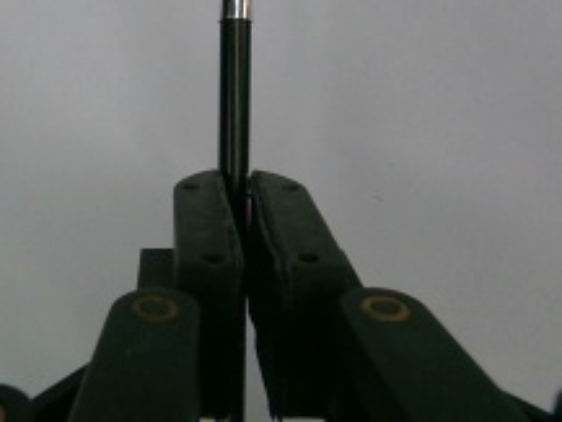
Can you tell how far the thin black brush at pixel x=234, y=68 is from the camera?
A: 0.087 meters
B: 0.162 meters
A: 0.087 meters

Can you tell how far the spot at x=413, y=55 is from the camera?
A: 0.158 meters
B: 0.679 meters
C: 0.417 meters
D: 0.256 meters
A: 0.158 meters

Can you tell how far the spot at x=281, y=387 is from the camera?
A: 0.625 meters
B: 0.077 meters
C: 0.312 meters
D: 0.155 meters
B: 0.077 meters

